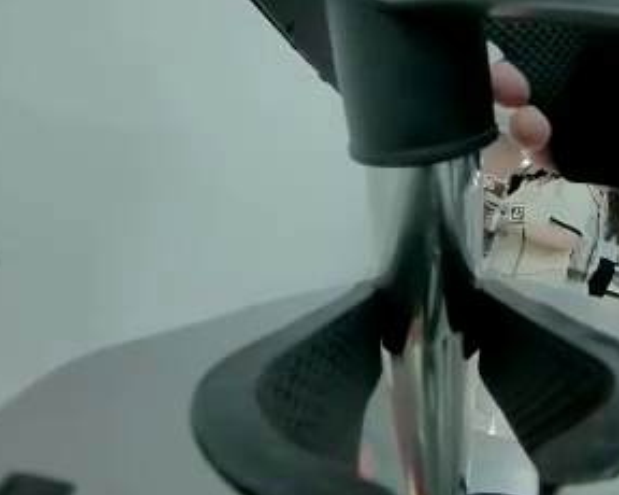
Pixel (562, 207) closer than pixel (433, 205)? No.
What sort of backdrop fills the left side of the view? A plain, pale grey surface
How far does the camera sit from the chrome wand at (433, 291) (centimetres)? Approximately 6.8 centimeters.
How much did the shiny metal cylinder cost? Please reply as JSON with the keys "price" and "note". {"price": null, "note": "The photo doesn't show what it cost, so I can't tell."}
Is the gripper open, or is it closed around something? Closed around something
